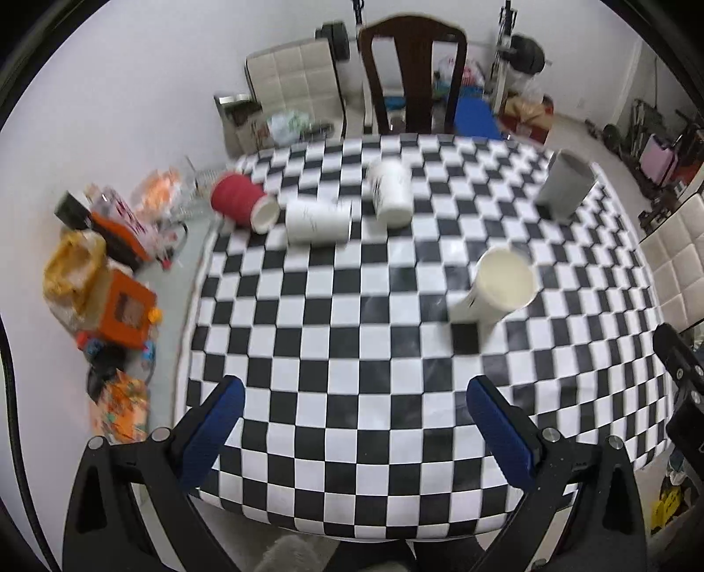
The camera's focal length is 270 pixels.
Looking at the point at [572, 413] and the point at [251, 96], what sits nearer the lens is the point at [572, 413].
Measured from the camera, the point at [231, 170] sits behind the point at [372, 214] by 4.5 inches.
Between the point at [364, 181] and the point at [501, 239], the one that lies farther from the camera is the point at [364, 181].
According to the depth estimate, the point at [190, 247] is 19.0 inches from the camera.
